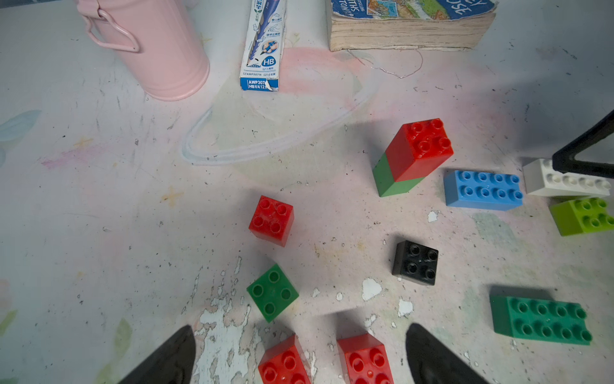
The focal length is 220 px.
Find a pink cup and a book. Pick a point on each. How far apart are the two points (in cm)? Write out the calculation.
Pink cup: pixel (144, 28), depth: about 20.3 cm
Book: pixel (399, 24), depth: about 26.6 cm
Difference across the image: about 27.5 cm
Depth difference = 26.6 - 20.3 = 6.3 cm
Straight-line distance = sqrt(difference across the image^2 + depth difference^2) = sqrt(27.5^2 + 6.3^2) = 28.2 cm
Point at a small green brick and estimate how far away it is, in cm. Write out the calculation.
Location: (271, 291)
Edge pixels: (256, 305), (288, 280)
Span in pixels = sqrt((288 - 256)^2 + (305 - 280)^2) = 41 px
Real span: about 3.1 cm
Distance = focal length * real span / span in pixels = 220 * 3.1 / 41 = 16.6 cm
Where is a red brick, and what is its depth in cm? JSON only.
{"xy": [419, 149], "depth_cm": 16.5}
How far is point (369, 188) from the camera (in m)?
0.242
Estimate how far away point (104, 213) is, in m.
0.240
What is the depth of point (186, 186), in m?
0.246
